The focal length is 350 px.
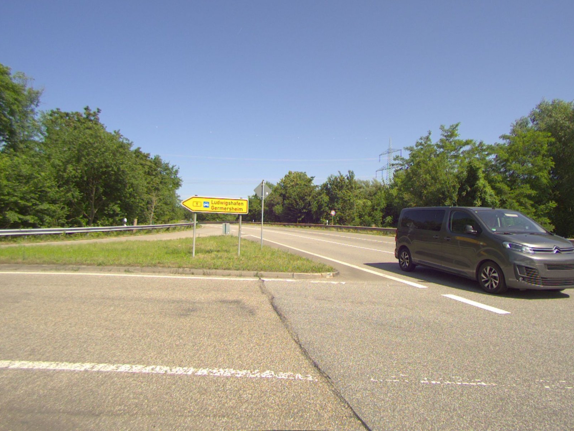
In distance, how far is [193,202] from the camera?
12008mm

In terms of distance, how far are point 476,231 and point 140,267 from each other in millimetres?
8434

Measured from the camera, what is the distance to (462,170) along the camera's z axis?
30.6 metres

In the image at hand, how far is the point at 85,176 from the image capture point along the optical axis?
32.6m

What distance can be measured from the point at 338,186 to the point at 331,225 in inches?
492

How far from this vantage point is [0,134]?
38669 mm

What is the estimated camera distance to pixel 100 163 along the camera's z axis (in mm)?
28761

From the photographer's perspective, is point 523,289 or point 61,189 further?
point 61,189

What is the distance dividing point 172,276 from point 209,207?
13.6 feet

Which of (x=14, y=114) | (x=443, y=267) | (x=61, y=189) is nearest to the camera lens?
(x=443, y=267)

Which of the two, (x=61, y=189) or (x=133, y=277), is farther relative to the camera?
(x=61, y=189)

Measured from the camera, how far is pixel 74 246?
13183mm

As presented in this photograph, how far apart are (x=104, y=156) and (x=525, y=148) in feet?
119

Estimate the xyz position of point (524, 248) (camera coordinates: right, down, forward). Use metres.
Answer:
(5.26, 0.71, 7.72)

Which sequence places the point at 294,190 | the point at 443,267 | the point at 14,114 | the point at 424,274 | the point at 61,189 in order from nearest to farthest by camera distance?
the point at 443,267 → the point at 424,274 → the point at 61,189 → the point at 14,114 → the point at 294,190

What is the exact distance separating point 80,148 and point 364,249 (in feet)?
85.6

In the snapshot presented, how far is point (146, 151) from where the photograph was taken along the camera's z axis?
65.4 metres

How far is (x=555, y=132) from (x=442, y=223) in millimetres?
31338

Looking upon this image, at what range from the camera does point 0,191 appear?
88.9 ft

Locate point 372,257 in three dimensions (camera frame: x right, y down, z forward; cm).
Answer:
(326, 154, 1329)

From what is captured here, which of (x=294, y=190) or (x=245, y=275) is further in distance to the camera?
(x=294, y=190)

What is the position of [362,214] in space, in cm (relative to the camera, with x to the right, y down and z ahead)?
(1109, -12, 5175)

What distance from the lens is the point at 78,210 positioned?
3164 cm
